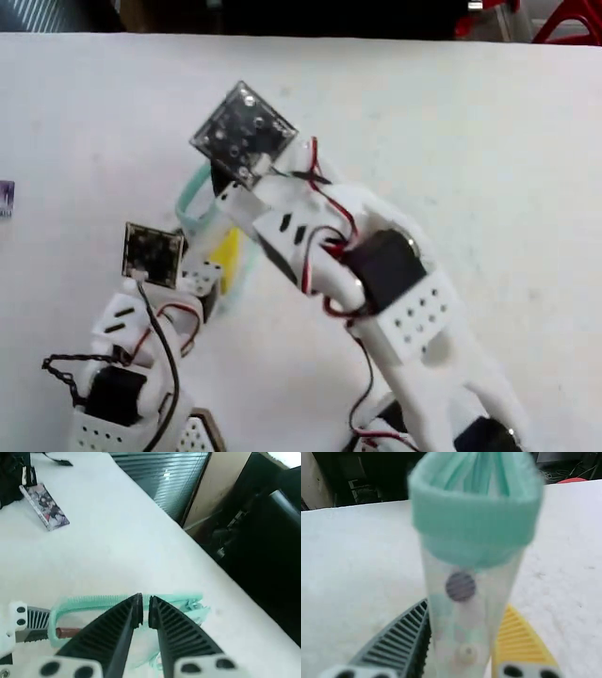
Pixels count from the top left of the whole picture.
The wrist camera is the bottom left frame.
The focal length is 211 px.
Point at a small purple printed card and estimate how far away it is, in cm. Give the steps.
Pixel: (45, 506)
Endpoints: (32, 487), (59, 527)
Span in the image = sqrt((59 - 32)^2 + (527 - 487)^2) = 48 px
Physical span: about 9.2 cm
Distance = focal length * physical span / span in the image = 211 * 9.2 / 48 = 40.4 cm
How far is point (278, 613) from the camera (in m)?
0.54
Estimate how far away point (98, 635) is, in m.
0.10
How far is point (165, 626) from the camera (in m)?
0.10
